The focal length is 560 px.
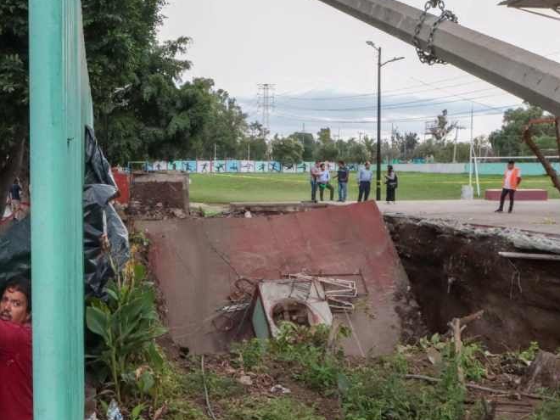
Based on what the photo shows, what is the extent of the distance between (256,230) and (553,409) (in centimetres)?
547

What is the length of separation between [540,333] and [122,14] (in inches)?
278

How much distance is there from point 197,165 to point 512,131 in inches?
1340

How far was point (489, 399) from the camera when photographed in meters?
4.52

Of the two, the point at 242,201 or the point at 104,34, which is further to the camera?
the point at 242,201

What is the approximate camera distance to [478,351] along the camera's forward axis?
6064mm

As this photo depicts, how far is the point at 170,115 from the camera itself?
21063 millimetres

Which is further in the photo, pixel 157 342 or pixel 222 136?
pixel 222 136

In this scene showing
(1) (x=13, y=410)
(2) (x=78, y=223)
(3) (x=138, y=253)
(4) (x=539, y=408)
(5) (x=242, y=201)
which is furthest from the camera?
(5) (x=242, y=201)

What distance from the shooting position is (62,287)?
4.02ft

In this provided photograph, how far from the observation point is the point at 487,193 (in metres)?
21.8

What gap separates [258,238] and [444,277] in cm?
330

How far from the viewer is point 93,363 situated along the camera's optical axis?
369 centimetres

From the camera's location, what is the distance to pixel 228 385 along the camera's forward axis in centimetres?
444

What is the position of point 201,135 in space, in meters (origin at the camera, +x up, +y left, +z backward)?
(3.17, 3.39, -23.47)

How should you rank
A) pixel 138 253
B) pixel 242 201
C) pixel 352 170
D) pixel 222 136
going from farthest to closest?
pixel 222 136 → pixel 352 170 → pixel 242 201 → pixel 138 253

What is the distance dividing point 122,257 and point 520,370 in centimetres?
377

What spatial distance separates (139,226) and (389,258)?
154 inches

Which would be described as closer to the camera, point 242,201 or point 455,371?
point 455,371

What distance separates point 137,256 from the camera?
7.63m

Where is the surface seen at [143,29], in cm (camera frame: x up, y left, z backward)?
(279, 211, -839)

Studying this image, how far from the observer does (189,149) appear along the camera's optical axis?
2310 centimetres

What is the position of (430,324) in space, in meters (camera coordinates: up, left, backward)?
(-1.89, -2.40, -9.63)
